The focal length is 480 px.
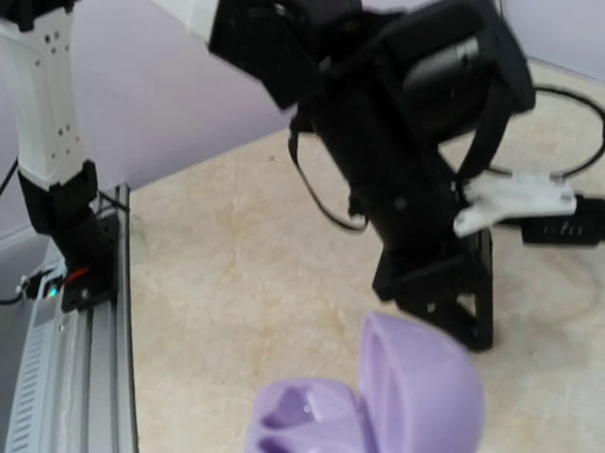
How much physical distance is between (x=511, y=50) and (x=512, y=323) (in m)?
0.21

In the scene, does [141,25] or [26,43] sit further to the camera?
[141,25]

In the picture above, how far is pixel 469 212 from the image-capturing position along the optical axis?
277 millimetres

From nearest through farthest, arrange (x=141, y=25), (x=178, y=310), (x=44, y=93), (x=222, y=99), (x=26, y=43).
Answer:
1. (x=26, y=43)
2. (x=44, y=93)
3. (x=178, y=310)
4. (x=141, y=25)
5. (x=222, y=99)

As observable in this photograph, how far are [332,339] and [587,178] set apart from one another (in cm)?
32.0

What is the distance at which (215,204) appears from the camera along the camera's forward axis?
0.63m

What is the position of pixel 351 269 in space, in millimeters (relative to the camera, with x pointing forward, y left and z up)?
(453, -50, -40)

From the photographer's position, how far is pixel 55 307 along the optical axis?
0.53 meters

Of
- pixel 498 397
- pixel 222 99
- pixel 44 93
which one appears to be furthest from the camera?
pixel 222 99

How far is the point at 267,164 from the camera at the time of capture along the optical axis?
68.9 cm

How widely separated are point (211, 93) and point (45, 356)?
48.2 centimetres

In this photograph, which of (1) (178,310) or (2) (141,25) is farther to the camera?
(2) (141,25)

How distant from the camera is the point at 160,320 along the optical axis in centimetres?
46.7

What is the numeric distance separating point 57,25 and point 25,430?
364 mm

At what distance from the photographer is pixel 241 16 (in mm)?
239

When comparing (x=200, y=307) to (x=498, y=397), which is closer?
(x=498, y=397)

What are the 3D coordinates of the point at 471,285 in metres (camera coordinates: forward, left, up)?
(0.275, -0.103, -0.035)

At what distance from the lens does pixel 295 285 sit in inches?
17.97

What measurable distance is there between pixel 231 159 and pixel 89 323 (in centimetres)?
34.6

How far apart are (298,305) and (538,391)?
21.6 centimetres

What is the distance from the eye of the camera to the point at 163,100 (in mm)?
749

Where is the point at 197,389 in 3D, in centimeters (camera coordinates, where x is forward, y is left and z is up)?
(38.3, 8.3, -13.4)

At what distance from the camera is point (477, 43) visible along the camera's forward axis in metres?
0.21
